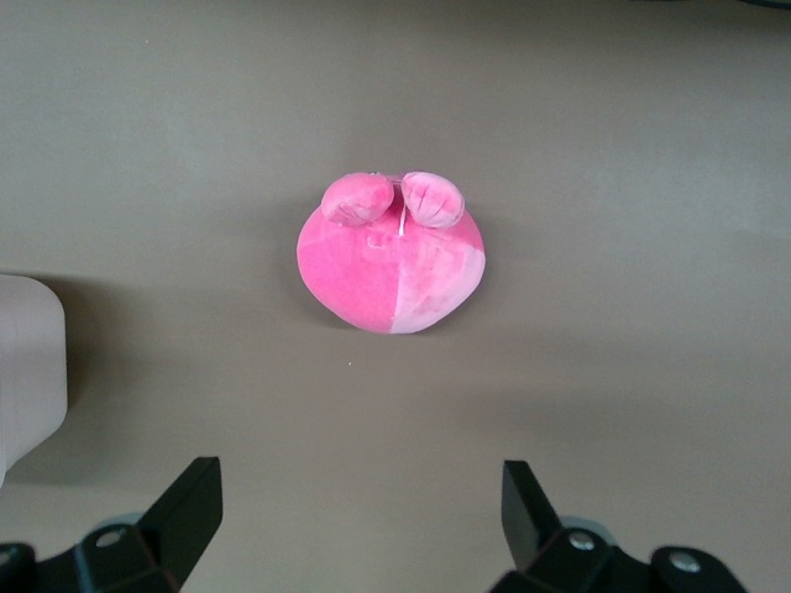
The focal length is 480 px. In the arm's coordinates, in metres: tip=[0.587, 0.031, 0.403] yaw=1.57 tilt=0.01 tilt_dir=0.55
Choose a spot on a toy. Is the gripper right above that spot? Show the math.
Toy: pixel (393, 260)
Going straight down, the gripper lands at: (382, 323)
Gap right in the picture ~ 0.012 m
Gap up in the picture ~ 0.061 m
Picture right, in the arm's axes = (cos(yaw), sin(yaw)) = (cos(1.57), sin(1.57)) = (0.001, 1.000)
Picture up, in the arm's axes = (-sin(yaw), cos(yaw)) = (-1.000, 0.001)
Move = gap right * picture right + gap up * picture up = 0.012 * (0.001, 1.000) + 0.061 * (-1.000, 0.001) = (-0.061, 0.012) m
Goal = tip + move = (0.587, 0.031) + (-0.061, 0.012) = (0.526, 0.043) m
Length of the move = sqrt((-0.061)**2 + 0.012**2) = 0.062 m
Lined up (within 0.02 m)? 0.062 >= 0.02, so no
